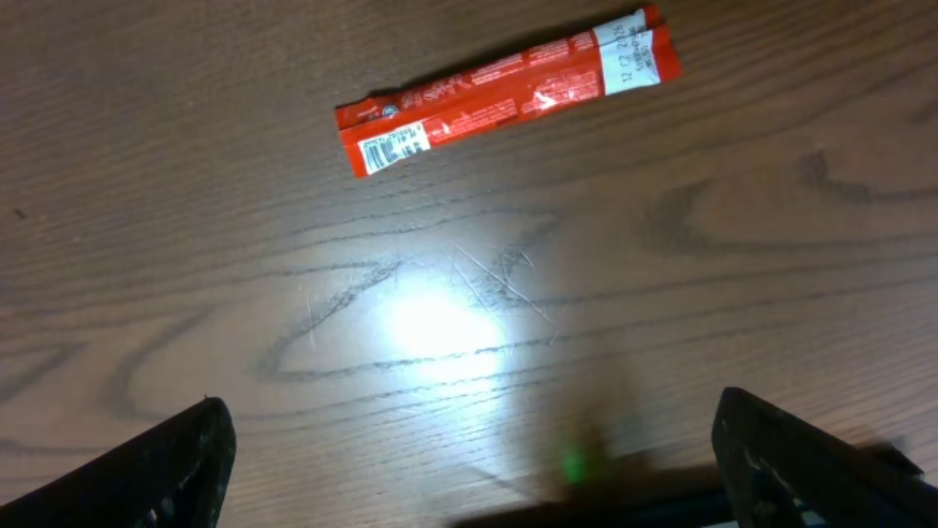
In the gripper's forward direction, the gap from the tips to the red packet at (613, 59) measures 158 mm.
With the gripper as reference, the red packet at (613, 59) sits to the right.
Looking through the wrist camera, the vertical separation between the gripper's forward line and the red packet at (613, 59) is 66 mm up.
